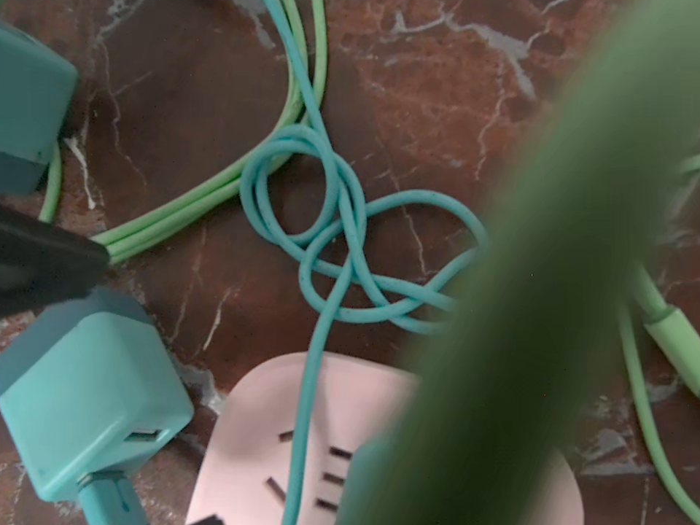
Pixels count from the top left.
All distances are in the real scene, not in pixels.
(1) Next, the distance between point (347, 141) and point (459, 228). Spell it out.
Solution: two inches
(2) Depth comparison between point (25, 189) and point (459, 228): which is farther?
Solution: point (25, 189)
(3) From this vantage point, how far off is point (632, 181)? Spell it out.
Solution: six inches
